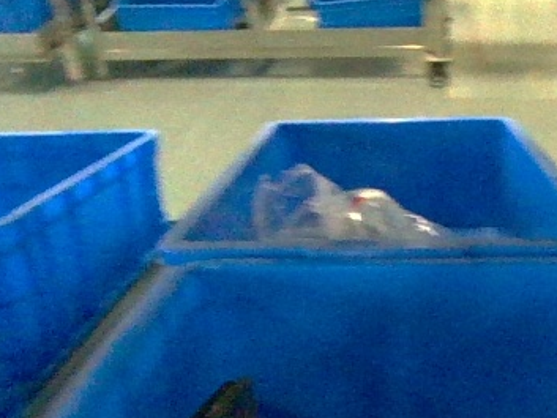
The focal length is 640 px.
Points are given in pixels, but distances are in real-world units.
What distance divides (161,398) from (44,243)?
30.9 centimetres

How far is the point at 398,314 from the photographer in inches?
17.73

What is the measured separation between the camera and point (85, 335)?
0.716 meters

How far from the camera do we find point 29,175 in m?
0.995

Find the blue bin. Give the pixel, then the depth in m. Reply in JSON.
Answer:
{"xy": [392, 341], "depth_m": 0.457}

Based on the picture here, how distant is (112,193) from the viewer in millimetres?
810

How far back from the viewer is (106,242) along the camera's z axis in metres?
0.784

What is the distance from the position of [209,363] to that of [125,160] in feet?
1.425

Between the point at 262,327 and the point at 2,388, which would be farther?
the point at 2,388

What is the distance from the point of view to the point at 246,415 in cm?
10.6

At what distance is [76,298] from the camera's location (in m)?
0.709

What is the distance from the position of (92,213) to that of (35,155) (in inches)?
11.07

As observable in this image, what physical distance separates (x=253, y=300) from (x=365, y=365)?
0.096 m

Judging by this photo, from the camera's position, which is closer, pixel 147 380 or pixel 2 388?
pixel 147 380

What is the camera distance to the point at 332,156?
2.977 ft

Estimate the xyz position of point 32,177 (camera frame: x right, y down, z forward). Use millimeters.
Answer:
(-353, -44, 995)

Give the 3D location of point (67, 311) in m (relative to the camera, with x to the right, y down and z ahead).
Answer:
(-0.215, 0.107, 0.689)
